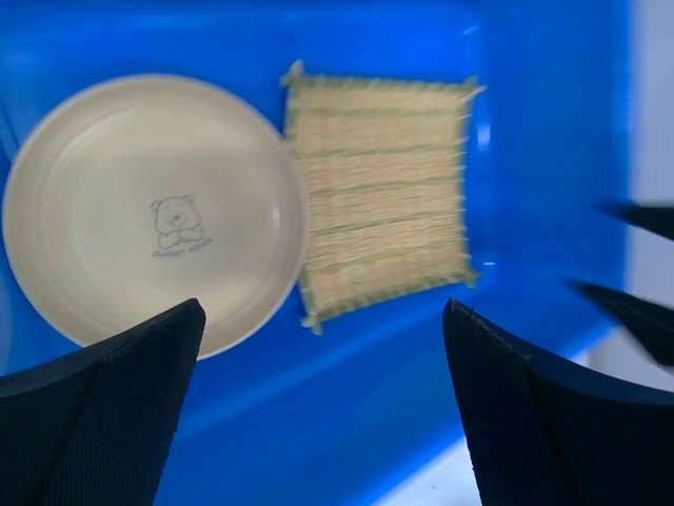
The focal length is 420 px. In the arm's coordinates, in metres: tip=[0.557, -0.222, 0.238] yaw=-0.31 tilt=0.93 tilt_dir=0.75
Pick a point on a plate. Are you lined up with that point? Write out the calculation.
Plate: at (149, 211)
Where the gripper would land if lowered straight down: (184, 253)
Offset right in the picture ≈ -0.025 m
Offset up in the picture ≈ 0.032 m
Picture right, in the arm's axes = (cos(yaw), sin(yaw)) = (cos(-0.31), sin(-0.31)) = (0.952, -0.305)
Picture up, in the arm's axes = (-sin(yaw), cos(yaw)) = (0.305, 0.952)
Move = offset right · picture right + offset up · picture up = -0.025 · (0.952, -0.305) + 0.032 · (0.305, 0.952) = (-0.014, 0.038) m
New position = tip + move = (0.557, -0.222) + (-0.014, 0.038) = (0.543, -0.184) m
Length of the move = √((-0.014)² + 0.038²) = 0.040 m
Lined up (within 0.02 m)? 0.040 ≥ 0.02, so no
